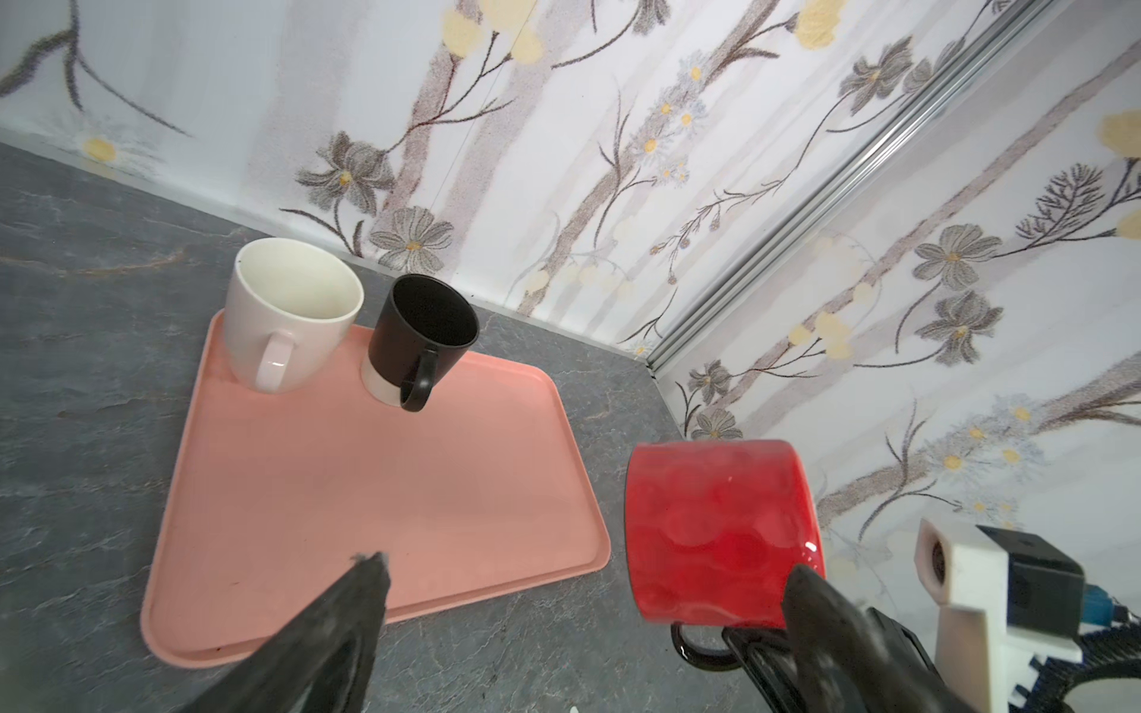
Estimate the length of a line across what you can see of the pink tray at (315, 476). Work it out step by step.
Real span ≈ 39.2 cm
Opposite edges: (168, 500), (561, 405)
Span in the image = √((561 − 168)² + (500 − 405)²) = 404 px
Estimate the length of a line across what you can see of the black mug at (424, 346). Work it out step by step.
Real span ≈ 7.5 cm
Opposite edges: (376, 326), (457, 360)
Span in the image = √((457 − 376)² + (360 − 326)²) = 88 px
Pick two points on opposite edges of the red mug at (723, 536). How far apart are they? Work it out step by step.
Real span ≈ 12.9 cm
Opposite edges: (718, 442), (732, 667)
Span in the image = √((732 − 718)² + (667 − 442)²) = 225 px
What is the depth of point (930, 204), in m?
0.653
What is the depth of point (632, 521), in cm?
19.6
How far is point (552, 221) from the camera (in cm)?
61.8
